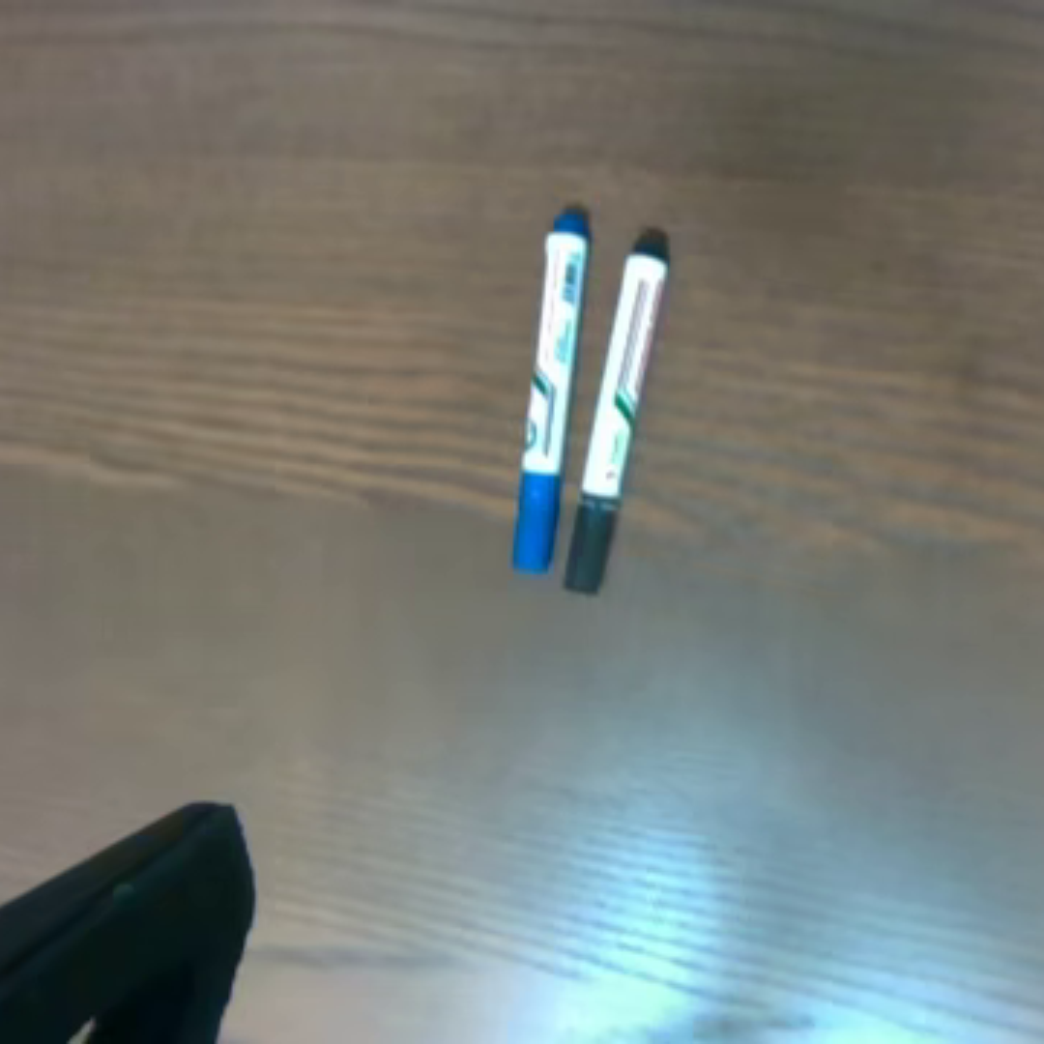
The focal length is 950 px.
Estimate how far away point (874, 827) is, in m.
0.358
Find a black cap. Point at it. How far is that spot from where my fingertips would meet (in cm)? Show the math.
Where the fingertips would meet: pixel (644, 857), depth: about 9.5 cm
Black cap: pixel (598, 511), depth: about 36.2 cm
Ahead = object depth - fingertip depth = 36.2 - 9.5 = 26.7 cm
Right of the fingertips: about -2.0 cm
Down from the fingertips: about -3.8 cm
Total distance = sqrt(ahead^2 + right^2 + down^2) = sqrt(26.7^2 + (-2.0)^2 + (-3.8)^2) = 27.0 cm
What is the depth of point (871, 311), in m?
0.363
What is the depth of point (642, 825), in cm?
37.0
